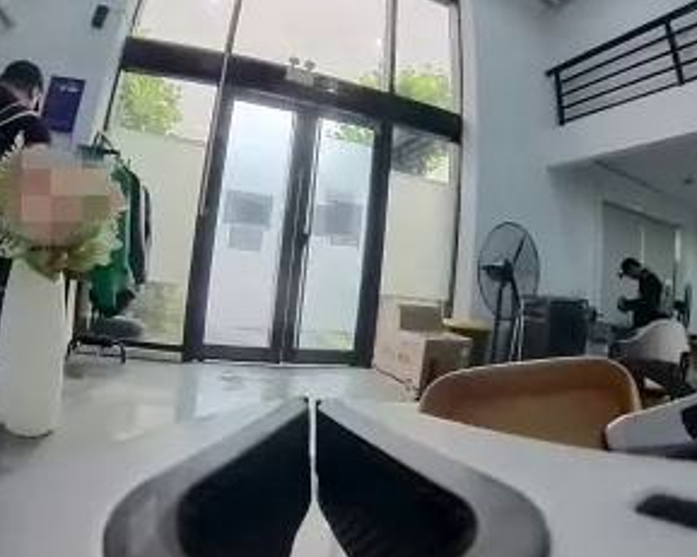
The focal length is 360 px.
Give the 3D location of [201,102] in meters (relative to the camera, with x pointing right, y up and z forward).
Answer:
(-1.205, 1.445, 2.624)

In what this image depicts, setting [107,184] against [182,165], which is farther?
[182,165]

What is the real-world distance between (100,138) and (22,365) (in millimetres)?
1811

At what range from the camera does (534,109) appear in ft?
12.06

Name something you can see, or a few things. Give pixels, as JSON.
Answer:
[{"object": "brown chair", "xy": [526, 399]}]

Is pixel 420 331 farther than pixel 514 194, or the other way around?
pixel 514 194

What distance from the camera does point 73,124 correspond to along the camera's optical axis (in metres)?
2.00

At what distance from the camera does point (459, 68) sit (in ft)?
11.65

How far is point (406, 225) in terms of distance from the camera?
3.44 metres

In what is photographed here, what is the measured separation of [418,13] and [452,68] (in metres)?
0.74

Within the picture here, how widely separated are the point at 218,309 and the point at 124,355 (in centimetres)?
79.7

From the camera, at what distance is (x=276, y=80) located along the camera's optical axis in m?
2.81

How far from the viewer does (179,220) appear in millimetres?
2641

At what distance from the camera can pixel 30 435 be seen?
27.8 cm

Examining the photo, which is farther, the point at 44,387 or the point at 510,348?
the point at 510,348

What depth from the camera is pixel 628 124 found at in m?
2.98

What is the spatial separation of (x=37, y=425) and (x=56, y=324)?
107mm

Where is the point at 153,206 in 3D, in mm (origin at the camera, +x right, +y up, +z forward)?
(-1521, 540, 2553)
